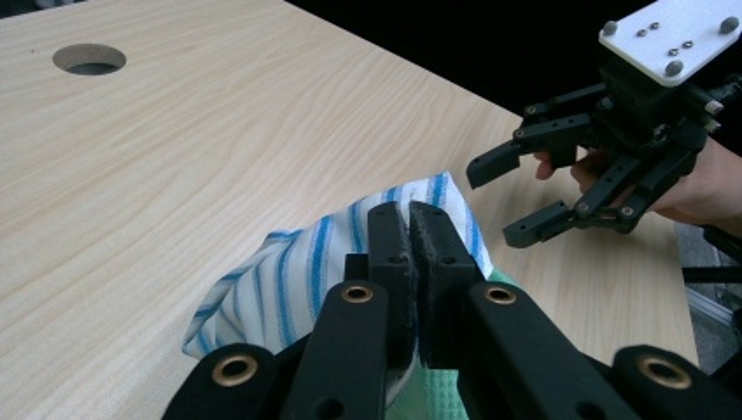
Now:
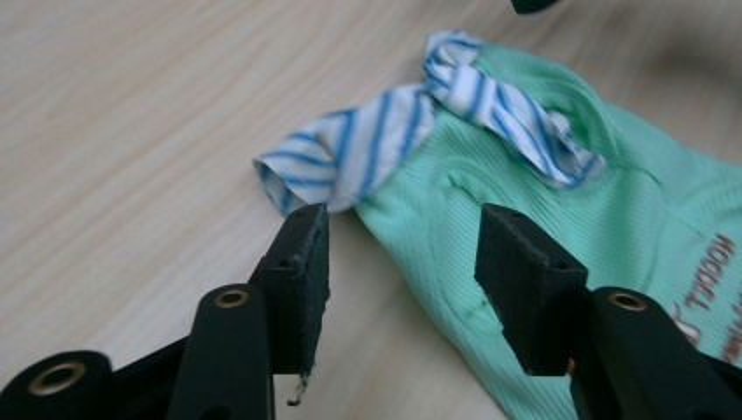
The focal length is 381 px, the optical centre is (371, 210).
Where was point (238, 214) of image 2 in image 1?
[142, 328]
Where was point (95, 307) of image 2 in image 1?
out of view
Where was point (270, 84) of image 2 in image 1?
[178, 210]
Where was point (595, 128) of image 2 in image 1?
hidden
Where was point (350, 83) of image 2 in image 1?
[251, 208]
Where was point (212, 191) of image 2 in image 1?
[116, 308]
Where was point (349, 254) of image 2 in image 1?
hidden
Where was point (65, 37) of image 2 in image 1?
out of view
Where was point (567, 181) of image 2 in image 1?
hidden
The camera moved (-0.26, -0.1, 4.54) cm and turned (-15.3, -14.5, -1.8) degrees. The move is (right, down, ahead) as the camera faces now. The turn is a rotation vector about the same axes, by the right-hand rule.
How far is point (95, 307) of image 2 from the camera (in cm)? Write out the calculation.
Same point in image 1: out of view, so can't triangulate
Estimated depth ≈ 15.3 cm
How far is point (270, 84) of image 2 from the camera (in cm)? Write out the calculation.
Same point in image 1: (178, 210)
Lens distortion: small
Corrected for the turn = (178, 210) rotated by (15.3, 14.5, 1.8) degrees = (285, 106)
Disparity in y = 106 − 84 = 22 px
Pixels from centre = 106 − 210 = -104 px
Depth = (focal length × move down − pixels from centre × move ahead) / disparity = (381 × (-0.1) − (-104) × 4.54) / 22 = (-38.1 − (-472.16)) / 22 = 434.06 / 22 = 19.7 cm
